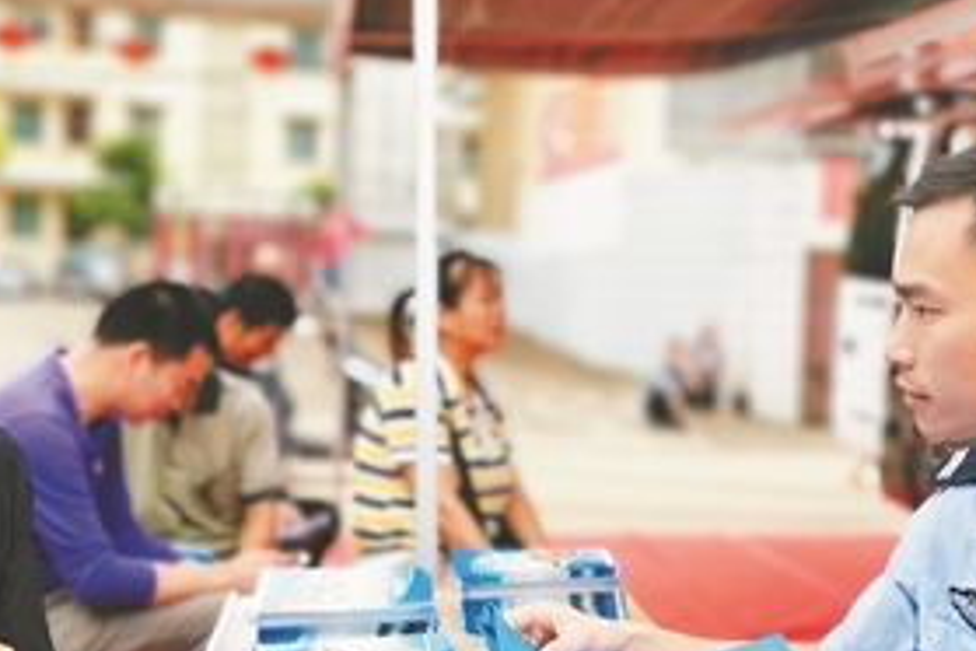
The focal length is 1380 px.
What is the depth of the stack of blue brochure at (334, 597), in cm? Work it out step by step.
Opposite edges: (253, 607), (434, 593)
Physical size ≈ 28.0 cm
Size in the image = √((434 − 253)² + (607 − 593)²) = 182 px
Depth = focal length × physical size ÷ size in the image = 1380 × 28.0 ÷ 182 = 212.3 cm
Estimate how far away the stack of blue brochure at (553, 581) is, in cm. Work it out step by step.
Opposite edges: (461, 595), (621, 577)
Physical size ≈ 27.5 cm
Size in the image = √((621 − 461)² + (595 − 577)²) = 161 px
Depth = focal length × physical size ÷ size in the image = 1380 × 27.5 ÷ 161 = 235.7 cm
